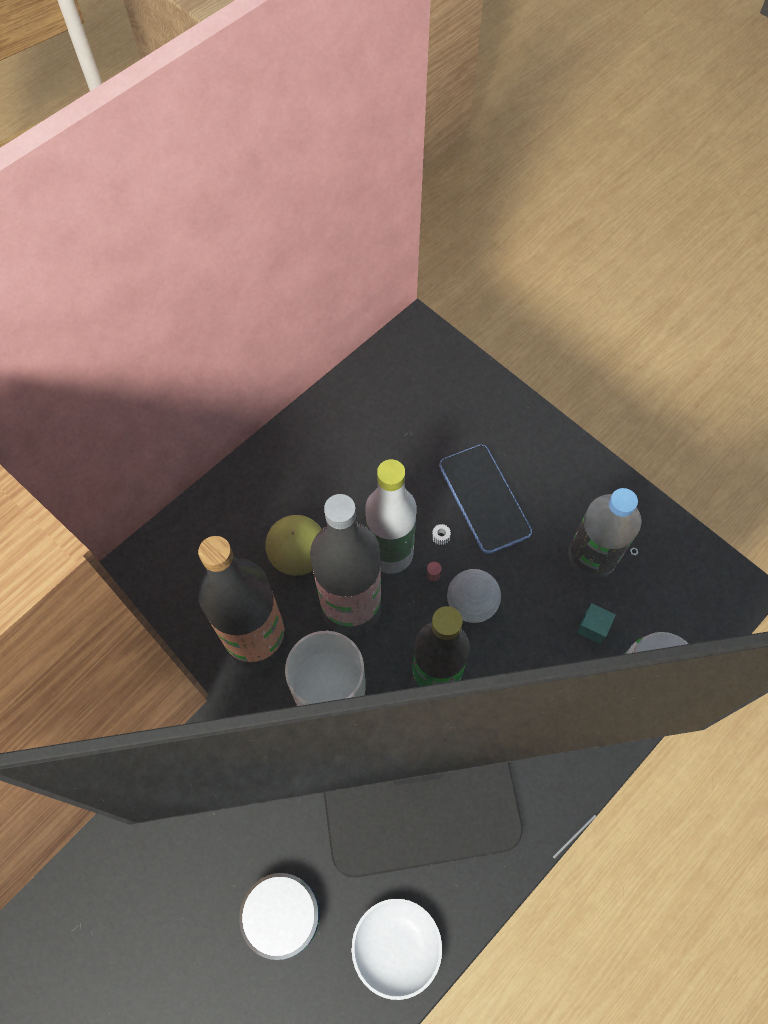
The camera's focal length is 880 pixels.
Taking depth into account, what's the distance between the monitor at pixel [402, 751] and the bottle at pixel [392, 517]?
318 millimeters
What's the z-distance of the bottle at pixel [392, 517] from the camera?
995 millimeters
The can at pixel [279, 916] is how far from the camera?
938 millimeters
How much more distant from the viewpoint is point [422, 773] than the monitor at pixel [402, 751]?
143 millimeters
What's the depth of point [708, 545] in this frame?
1152 millimeters
